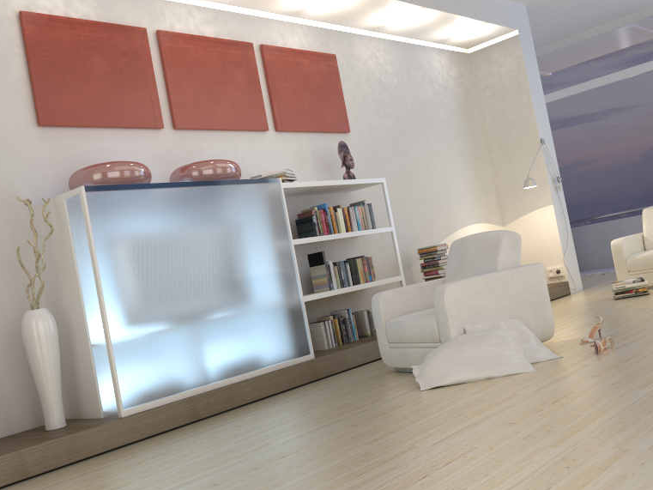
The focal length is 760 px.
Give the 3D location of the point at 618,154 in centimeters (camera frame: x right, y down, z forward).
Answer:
(591, -184, 1526)

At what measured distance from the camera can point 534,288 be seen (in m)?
5.03

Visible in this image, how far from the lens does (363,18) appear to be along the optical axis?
301 inches

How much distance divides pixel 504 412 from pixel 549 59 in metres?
9.85

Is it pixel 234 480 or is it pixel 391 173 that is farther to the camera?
pixel 391 173

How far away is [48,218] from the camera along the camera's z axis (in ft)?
16.0

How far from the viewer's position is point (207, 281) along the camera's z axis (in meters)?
5.14

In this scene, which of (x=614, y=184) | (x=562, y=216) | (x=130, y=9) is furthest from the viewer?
(x=614, y=184)

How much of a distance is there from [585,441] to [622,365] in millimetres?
1422

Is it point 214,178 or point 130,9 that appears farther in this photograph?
point 130,9

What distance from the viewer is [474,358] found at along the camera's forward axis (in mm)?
4469

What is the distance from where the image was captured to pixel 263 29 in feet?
22.7

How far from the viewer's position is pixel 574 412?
3204 mm

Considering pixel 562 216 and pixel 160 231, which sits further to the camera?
pixel 562 216

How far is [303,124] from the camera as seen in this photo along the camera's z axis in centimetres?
704

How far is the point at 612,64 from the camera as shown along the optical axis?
50.3ft

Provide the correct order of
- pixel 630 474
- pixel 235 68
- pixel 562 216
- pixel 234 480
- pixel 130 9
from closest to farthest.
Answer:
pixel 630 474 → pixel 234 480 → pixel 130 9 → pixel 235 68 → pixel 562 216

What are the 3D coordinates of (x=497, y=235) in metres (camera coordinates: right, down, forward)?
(1.17, -0.06, 5.20)

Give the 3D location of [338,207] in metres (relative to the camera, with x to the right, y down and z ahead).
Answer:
(0.11, -0.33, 6.72)

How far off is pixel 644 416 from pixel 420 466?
90 centimetres

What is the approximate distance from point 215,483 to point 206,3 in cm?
450

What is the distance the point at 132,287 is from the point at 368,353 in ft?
7.20

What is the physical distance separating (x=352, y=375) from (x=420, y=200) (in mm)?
3106
